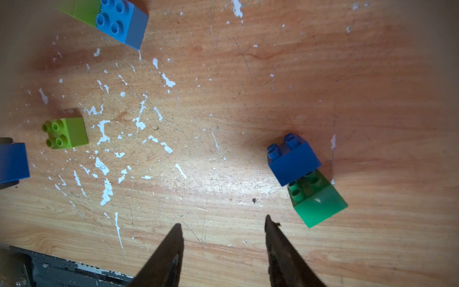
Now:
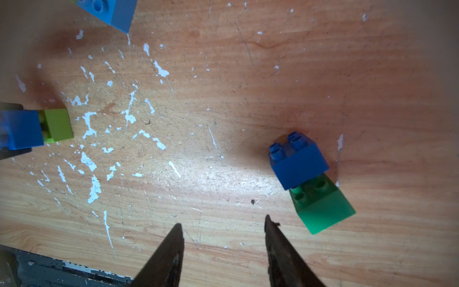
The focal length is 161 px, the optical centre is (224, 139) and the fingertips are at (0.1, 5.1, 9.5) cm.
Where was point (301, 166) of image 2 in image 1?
[295, 163]
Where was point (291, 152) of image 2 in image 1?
[286, 151]
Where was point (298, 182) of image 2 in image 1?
[294, 178]
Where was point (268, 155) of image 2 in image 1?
[266, 155]
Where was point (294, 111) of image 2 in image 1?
[289, 114]
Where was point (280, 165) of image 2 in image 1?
[276, 163]
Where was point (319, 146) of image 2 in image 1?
[311, 145]
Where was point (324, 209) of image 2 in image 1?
[319, 203]
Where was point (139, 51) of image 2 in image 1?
[149, 65]
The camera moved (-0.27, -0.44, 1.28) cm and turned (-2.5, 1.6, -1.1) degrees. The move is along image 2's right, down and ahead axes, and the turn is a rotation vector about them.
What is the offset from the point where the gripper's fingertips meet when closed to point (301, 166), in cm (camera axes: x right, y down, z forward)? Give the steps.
Same point in image 1: (295, 163)
Lens distortion: small
Corrected for the turn = (295, 163) rotated by (2.5, -1.6, 1.1) degrees = (289, 157)
Shift in x = 289 - 301 = -12 px
Pixels from centre = 289 - 224 = 65 px
Depth = (focal length * move right - pixels from centre * move ahead) / shift = (161 * (-0.27) - 65 * 1.28) / (-12) = (-43.47 - 83.2) / (-12) = -126.67 / (-12) = 10.6 cm
Right of the camera ~ 5.1 cm
Down from the camera ~ 1.6 cm
Offset = (right, down, depth) - fingertips = (5.1, 1.6, 10.6) - (0.1, 5.1, 9.5) = (5.0, -3.5, 1.1) cm
Between the fingers? no
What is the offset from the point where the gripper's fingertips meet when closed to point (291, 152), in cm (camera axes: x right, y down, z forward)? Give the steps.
Same point in image 1: (286, 151)
Lens distortion: small
Corrected for the turn = (286, 151) rotated by (2.5, -1.6, 1.1) degrees = (281, 145)
Shift in x = 281 - 291 = -10 px
Pixels from centre = 281 - 224 = 57 px
Depth = (focal length * move right - pixels from centre * move ahead) / shift = (161 * (-0.27) - 57 * 1.28) / (-10) = (-43.47 - 72.96) / (-10) = -116.43 / (-10) = 11.6 cm
Right of the camera = (x - centre x) * depth / focal length = (291 - 224) * 11.6 / 161 = 4.8 cm
Down from the camera = (y - centre y) * depth / focal length = (152 - 139) * 11.6 / 161 = 0.9 cm
Offset = (right, down, depth) - fingertips = (4.8, 0.9, 11.6) - (0.1, 5.1, 9.5) = (4.7, -4.2, 2.1) cm
Between the fingers? no
